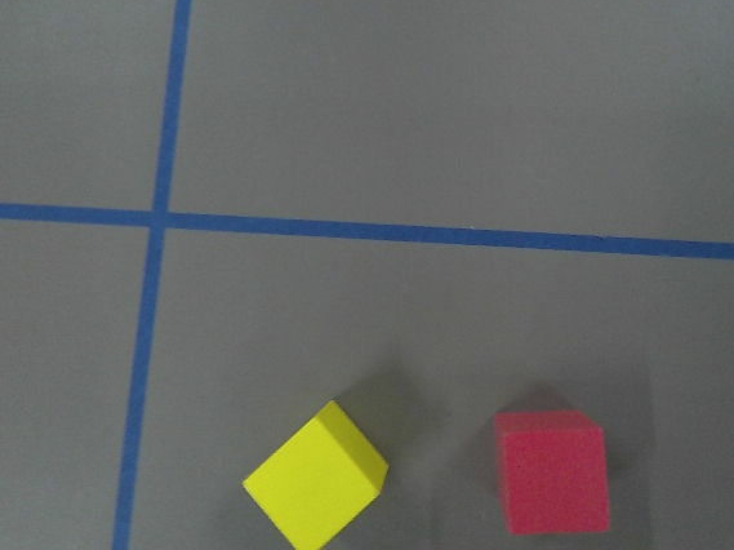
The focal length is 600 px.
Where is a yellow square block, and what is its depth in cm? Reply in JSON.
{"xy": [325, 473], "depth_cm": 30.2}
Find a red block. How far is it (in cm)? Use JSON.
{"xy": [551, 452], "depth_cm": 30.1}
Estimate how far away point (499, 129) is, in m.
0.37
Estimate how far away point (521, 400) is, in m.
0.35
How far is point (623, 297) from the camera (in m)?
0.36
